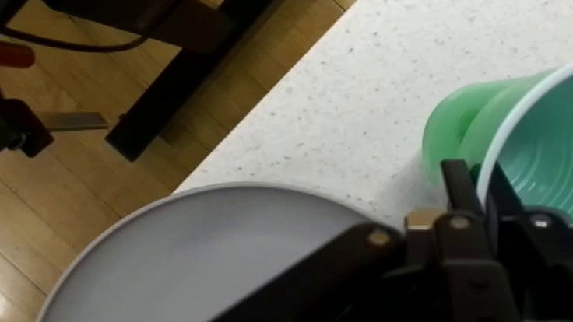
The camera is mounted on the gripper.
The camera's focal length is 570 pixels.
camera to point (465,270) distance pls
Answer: 9.7 cm
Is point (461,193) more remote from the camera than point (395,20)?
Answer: No
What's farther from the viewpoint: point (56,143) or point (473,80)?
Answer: Point (56,143)
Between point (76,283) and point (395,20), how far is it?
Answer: 23.3 cm
